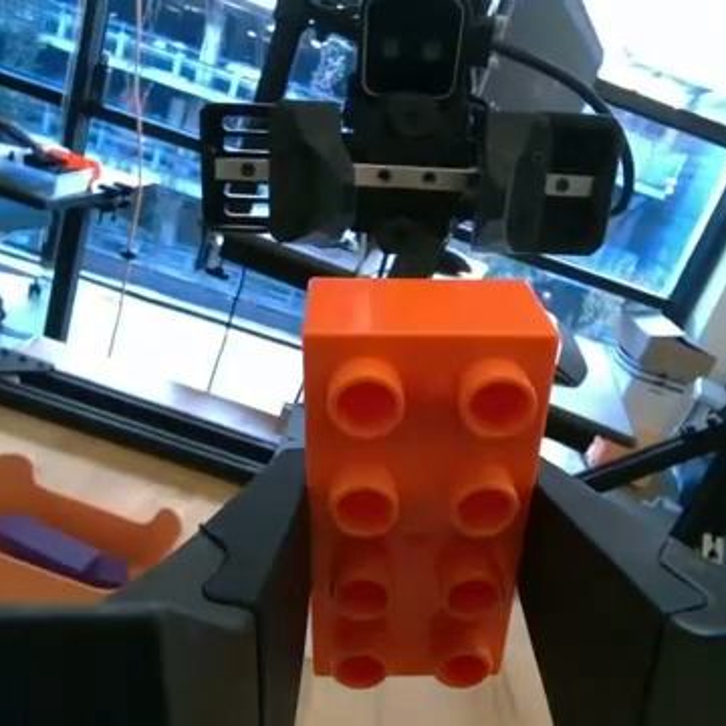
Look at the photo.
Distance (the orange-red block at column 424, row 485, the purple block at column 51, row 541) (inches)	18
